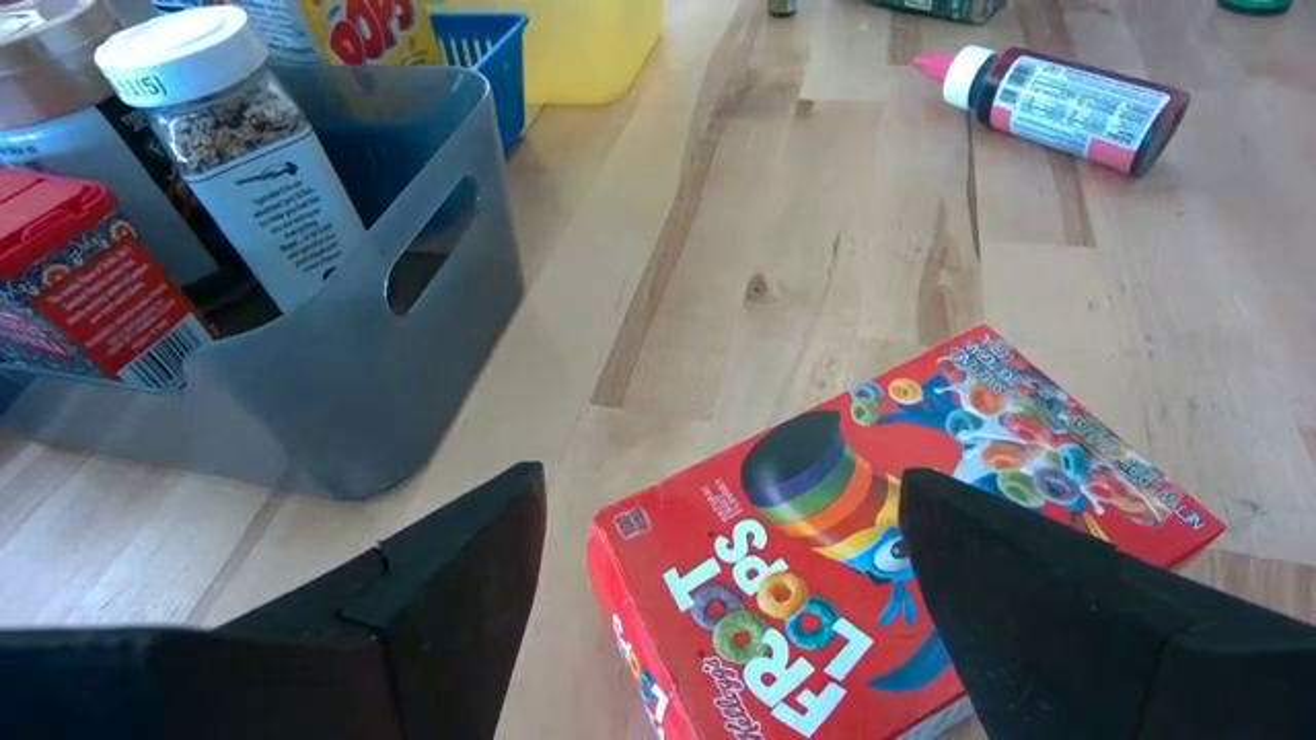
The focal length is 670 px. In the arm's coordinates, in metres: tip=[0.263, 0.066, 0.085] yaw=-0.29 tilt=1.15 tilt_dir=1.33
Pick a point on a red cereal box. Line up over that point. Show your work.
Red cereal box: pixel (883, 545)
Where the gripper would land: (734, 619)
Gap right in the picture ≈ 0.034 m
Gap up in the picture ≈ 0.013 m
Picture right, in the arm's axes = (cos(yaw), sin(yaw)) = (cos(-0.29), sin(-0.29)) = (0.958, -0.286)
Picture up, in the arm's axes = (-sin(yaw), cos(yaw)) = (0.286, 0.958)
Move = gap right × picture right + gap up × picture up = 0.034 × (0.958, -0.286) + 0.013 × (0.286, 0.958) = (0.036, 0.003) m
Goal = tip + move = (0.263, 0.066) + (0.036, 0.003) = (0.299, 0.069) m
Length of the move = √(0.036² + 0.003²) = 0.036 m
Lined up to begin with (within 0.02 m)? 0.036 ≥ 0.02, so no
